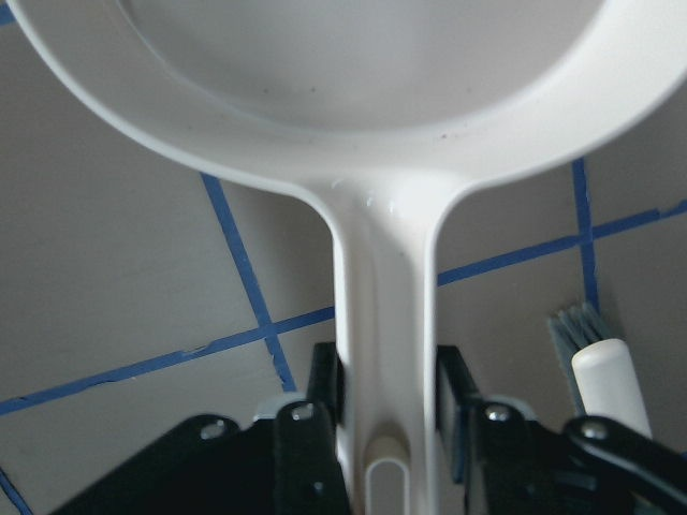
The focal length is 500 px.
Compare the depth of the handle at x=385, y=321 and the point at x=88, y=205. Which is farther? the point at x=88, y=205
Compare the depth of the point at x=340, y=428 and the point at x=47, y=157. Which is farther? the point at x=47, y=157
Compare the depth of the point at x=218, y=145 and the point at x=167, y=267. Which is farther? the point at x=167, y=267
